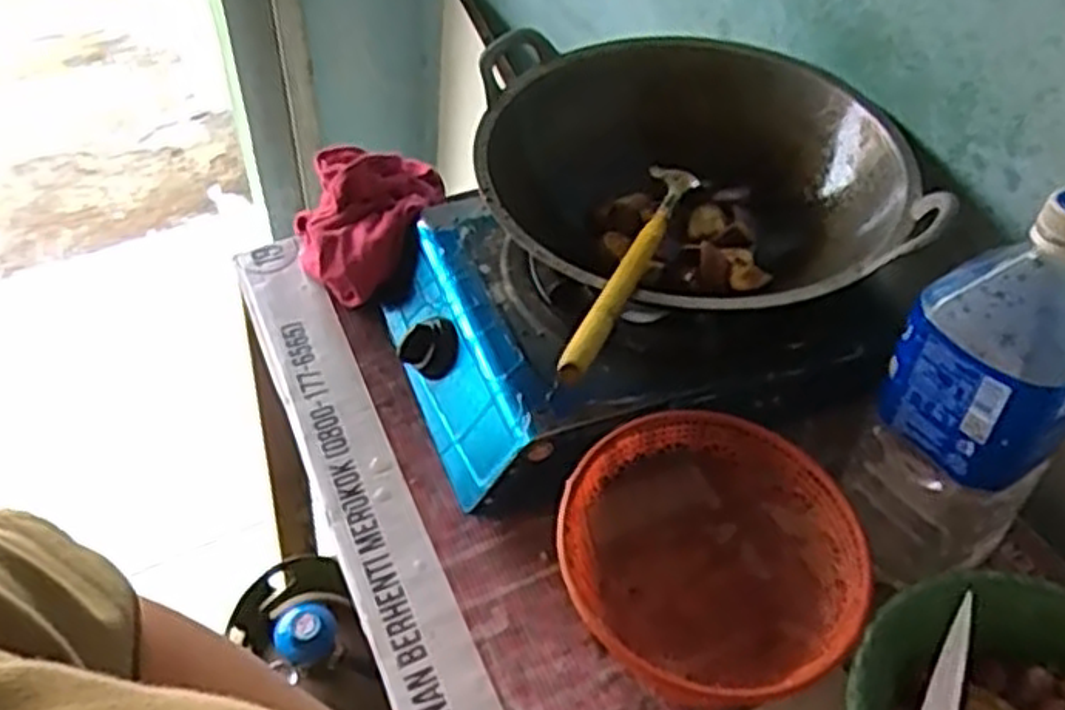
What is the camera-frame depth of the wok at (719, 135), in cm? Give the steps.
Opposite edges: (474, 172), (956, 196)
Actual size parallel to the image plane ≈ 38.5 cm
Apparent size = √((956 − 474)² + (196 − 172)²) = 483 px
Focal length ≈ 920 px
Distance = focal length × actual size / apparent size = 920 × 38.5 / 483 = 73.3 cm
